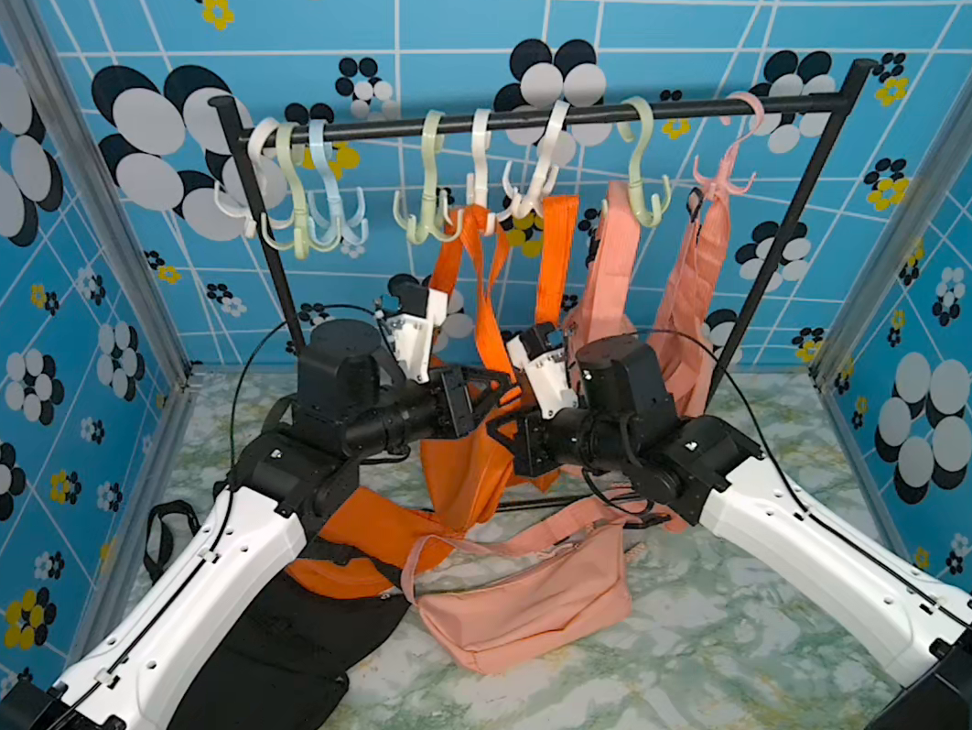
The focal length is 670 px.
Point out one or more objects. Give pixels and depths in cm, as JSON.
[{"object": "black bag", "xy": [294, 655], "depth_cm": 88.0}, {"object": "pink bag", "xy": [488, 623], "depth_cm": 87.6}, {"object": "pink bag right large", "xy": [604, 314], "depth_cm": 78.5}, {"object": "black clothes rack", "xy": [226, 108], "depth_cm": 61.8}, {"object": "pink bag", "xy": [686, 311], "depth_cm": 87.2}, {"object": "pink hook", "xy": [728, 183], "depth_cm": 74.8}]
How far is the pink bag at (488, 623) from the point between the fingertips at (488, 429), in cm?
27.7
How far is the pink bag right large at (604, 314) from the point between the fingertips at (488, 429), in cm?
19.2
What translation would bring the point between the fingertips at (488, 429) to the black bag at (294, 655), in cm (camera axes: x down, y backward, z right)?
29.5, -11.9, -24.8
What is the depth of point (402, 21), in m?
0.831
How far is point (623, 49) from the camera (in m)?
0.861
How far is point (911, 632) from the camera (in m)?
0.441
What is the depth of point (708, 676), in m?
0.882
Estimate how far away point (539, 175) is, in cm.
72.0
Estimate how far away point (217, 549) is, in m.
0.476
